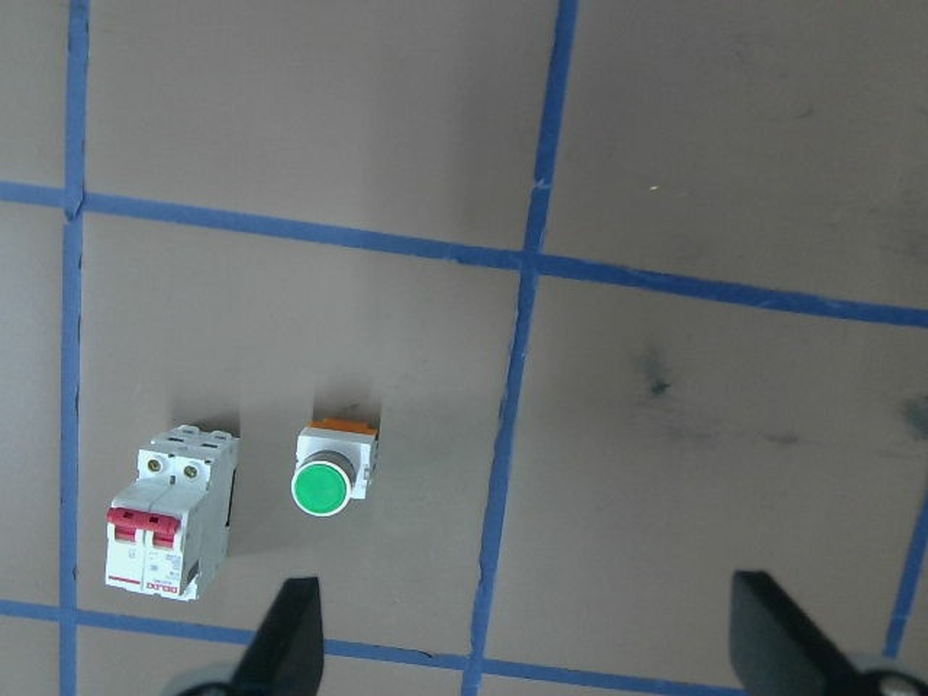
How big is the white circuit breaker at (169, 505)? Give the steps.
Actual size ≈ 8.8 cm
Edges: (158, 596), (180, 425)
Size in pixels = sqrt((180 - 158)^2 + (596 - 425)^2) = 172 px
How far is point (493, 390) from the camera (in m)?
0.363
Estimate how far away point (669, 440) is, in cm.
36.8
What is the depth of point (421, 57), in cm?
33.1
